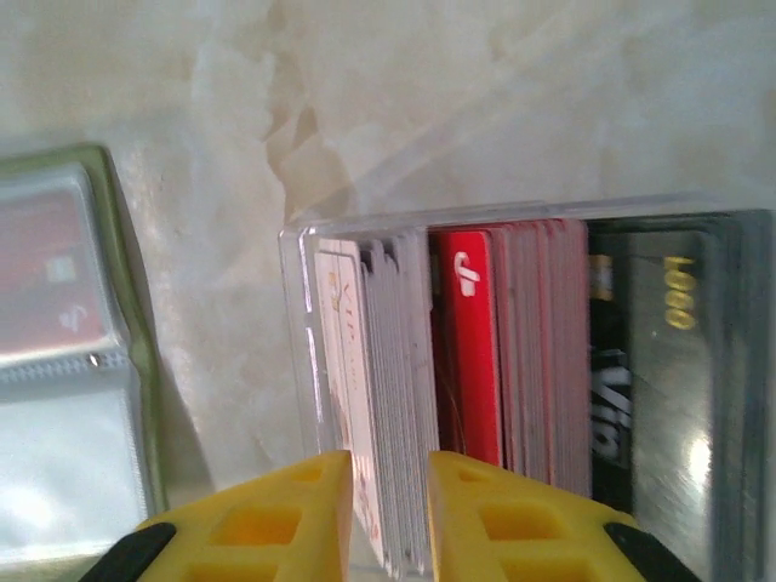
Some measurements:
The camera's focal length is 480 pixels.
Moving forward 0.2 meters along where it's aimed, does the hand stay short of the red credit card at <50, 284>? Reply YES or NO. NO
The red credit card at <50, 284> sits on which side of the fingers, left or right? Left
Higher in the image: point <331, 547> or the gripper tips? The gripper tips
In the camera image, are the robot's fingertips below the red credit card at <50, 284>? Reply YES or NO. YES
